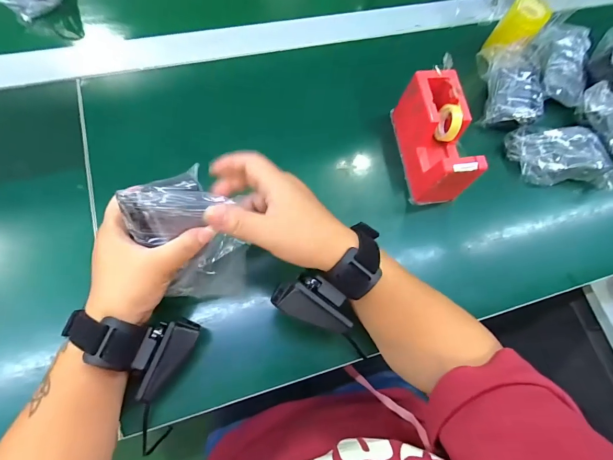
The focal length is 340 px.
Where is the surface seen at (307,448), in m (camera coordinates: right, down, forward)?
(0.001, 0.264, 0.414)

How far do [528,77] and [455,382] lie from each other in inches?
15.74

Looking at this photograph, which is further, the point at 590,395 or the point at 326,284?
the point at 590,395

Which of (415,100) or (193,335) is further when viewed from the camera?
(415,100)

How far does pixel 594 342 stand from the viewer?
19.27 inches

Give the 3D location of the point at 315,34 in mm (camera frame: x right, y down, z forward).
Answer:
(13, -268, 469)

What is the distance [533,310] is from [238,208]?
581mm

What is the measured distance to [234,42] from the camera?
44.9 cm

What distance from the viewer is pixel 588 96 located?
1.441 feet

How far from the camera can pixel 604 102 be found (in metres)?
0.424

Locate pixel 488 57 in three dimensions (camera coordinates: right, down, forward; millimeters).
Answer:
(247, -234, 464)

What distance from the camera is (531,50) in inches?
19.41

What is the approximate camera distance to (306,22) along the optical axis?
1.564 feet

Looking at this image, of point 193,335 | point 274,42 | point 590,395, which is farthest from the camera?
point 590,395

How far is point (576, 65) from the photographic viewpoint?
479mm

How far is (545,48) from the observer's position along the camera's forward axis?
48.3 centimetres

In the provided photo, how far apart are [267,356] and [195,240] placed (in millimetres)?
159

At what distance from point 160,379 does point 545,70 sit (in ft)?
1.969

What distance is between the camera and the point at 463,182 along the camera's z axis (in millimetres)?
363

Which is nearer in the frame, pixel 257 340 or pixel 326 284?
pixel 326 284

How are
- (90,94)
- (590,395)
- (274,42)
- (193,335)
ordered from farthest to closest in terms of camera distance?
(590,395) > (274,42) > (90,94) > (193,335)

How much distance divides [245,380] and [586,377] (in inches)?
20.04

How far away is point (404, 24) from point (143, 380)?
54.7 cm
